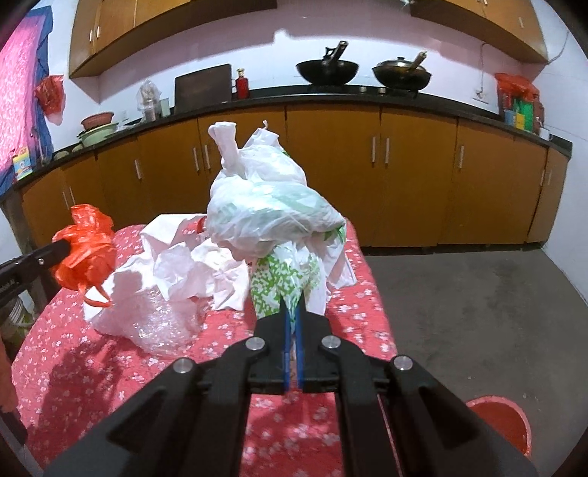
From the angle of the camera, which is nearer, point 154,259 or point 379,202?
point 154,259

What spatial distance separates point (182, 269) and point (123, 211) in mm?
1289

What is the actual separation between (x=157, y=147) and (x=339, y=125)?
33.19 inches

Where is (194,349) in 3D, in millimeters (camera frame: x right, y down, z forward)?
(-103, 114, 205)

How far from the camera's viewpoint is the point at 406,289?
3.076 feet

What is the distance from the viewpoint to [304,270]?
0.396 ft

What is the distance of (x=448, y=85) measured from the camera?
3.470ft

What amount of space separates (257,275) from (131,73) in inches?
83.02

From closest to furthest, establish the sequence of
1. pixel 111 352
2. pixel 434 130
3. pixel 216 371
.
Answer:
pixel 216 371 < pixel 111 352 < pixel 434 130

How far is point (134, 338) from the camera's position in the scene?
0.626 ft

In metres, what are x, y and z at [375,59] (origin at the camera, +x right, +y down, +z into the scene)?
(0.511, -1.123, 1.061)

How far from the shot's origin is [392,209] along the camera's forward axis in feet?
3.293

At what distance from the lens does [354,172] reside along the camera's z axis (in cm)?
93.4

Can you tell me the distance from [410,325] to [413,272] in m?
0.335

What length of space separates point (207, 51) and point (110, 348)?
67.13 inches

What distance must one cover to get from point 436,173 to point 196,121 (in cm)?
109.3

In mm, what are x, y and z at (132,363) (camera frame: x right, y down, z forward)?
(-174, 135, 178)

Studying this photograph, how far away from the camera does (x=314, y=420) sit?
5.54 inches

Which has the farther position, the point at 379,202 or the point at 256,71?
the point at 256,71

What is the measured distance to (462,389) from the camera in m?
0.486

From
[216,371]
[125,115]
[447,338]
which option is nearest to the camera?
[216,371]

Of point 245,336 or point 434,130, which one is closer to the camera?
point 245,336

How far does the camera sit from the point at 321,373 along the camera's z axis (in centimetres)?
6.8
